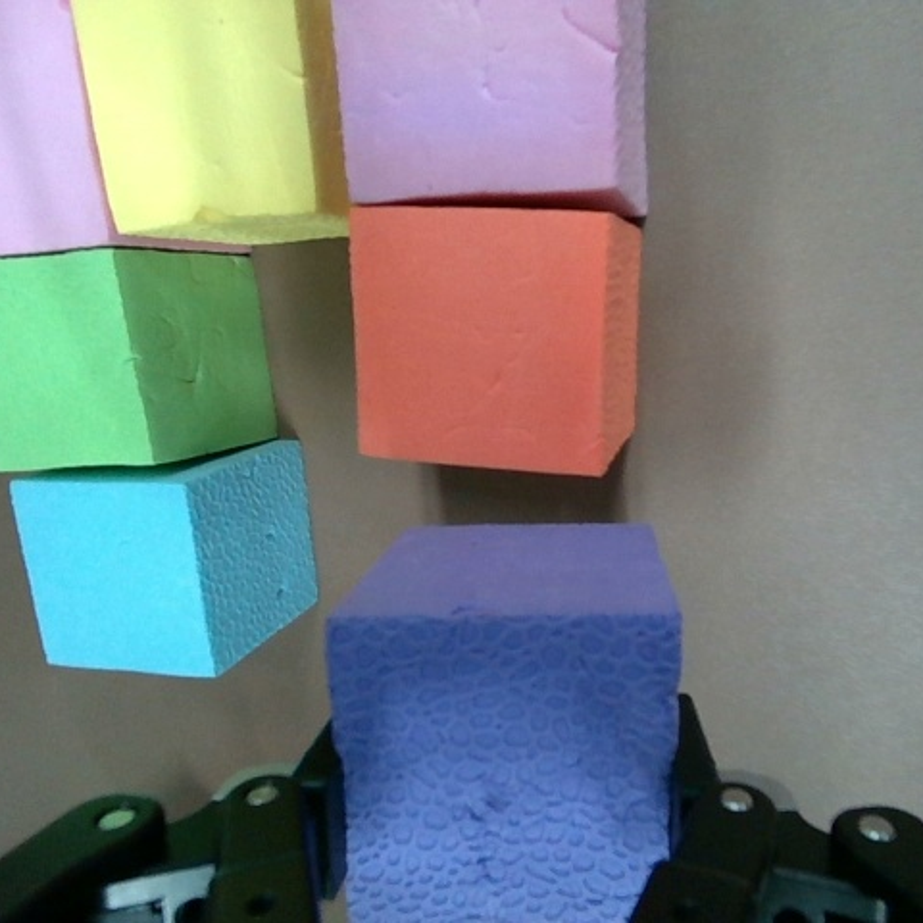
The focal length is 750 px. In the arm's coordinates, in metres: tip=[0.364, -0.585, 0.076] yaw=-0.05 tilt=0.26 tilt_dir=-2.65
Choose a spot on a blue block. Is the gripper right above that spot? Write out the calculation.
Blue block: at (504, 658)
Where the gripper would land: (520, 751)
Offset right in the image: about 0.008 m, ignoring height (the point only appears left of the landing spot because of the viewpoint)
Offset up in the image: about 0.039 m
Image right, in the arm's axes = (cos(yaw), sin(yaw)) = (cos(-0.05), sin(-0.05)) = (0.999, -0.050)
Image up, in the arm's axes = (-sin(yaw), cos(yaw)) = (0.050, 0.999)
Move = offset right * image right + offset up * image up = 0.008 * (0.999, -0.050) + 0.039 * (0.050, 0.999) = (0.010, 0.039) m
New position = tip + move = (0.364, -0.585) + (0.010, 0.039) = (0.374, -0.546) m
Length of the move = sqrt(0.010^2 + 0.039^2) = 0.040 m
Lined up (within 0.02 m)? 0.040 >= 0.02, so no
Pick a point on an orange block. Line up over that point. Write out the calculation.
Orange block: at (495, 312)
Where the gripper would land: (520, 751)
Offset right in the image: about -0.010 m
Offset up in the image: about 0.095 m
Image right, in the arm's axes = (cos(yaw), sin(yaw)) = (cos(-0.05), sin(-0.05)) = (0.999, -0.050)
Image up, in the arm's axes = (-sin(yaw), cos(yaw)) = (0.050, 0.999)
Move = offset right * image right + offset up * image up = -0.010 * (0.999, -0.050) + 0.095 * (0.050, 0.999) = (-0.005, 0.095) m
New position = tip + move = (0.364, -0.585) + (-0.005, 0.095) = (0.359, -0.490) m
Length of the move = sqrt((-0.005)^2 + 0.095^2) = 0.095 m
Already lined up (within 0.02 m)? 0.095 >= 0.02, so no
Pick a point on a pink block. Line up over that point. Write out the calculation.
Pink block: at (508, 100)
Where the gripper would land: (520, 751)
Offset right in the image: about -0.005 m
Offset up in the image: about 0.139 m
Image right, in the arm's axes = (cos(yaw), sin(yaw)) = (cos(-0.05), sin(-0.05)) = (0.999, -0.050)
Image up, in the arm's axes = (-sin(yaw), cos(yaw)) = (0.050, 0.999)
Move = offset right * image right + offset up * image up = -0.005 * (0.999, -0.050) + 0.139 * (0.050, 0.999) = (0.002, 0.139) m
New position = tip + move = (0.364, -0.585) + (0.002, 0.139) = (0.366, -0.446) m
Length of the move = sqrt(0.002^2 + 0.139^2) = 0.139 m
Already lined up (within 0.02 m)? 0.139 >= 0.02, so no
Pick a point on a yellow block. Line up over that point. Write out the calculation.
Yellow block: at (212, 97)
Where the gripper would land: (520, 751)
Offset right in the image: about -0.077 m
Offset up in the image: about 0.145 m
Image right, in the arm's axes = (cos(yaw), sin(yaw)) = (cos(-0.05), sin(-0.05)) = (0.999, -0.050)
Image up, in the arm's axes = (-sin(yaw), cos(yaw)) = (0.050, 0.999)
Move = offset right * image right + offset up * image up = -0.077 * (0.999, -0.050) + 0.145 * (0.050, 0.999) = (-0.070, 0.149) m
New position = tip + move = (0.364, -0.585) + (-0.070, 0.149) = (0.294, -0.436) m
Length of the move = sqrt((-0.070)^2 + 0.149^2) = 0.165 m
Already lined up (within 0.02 m)? 0.165 >= 0.02, so no
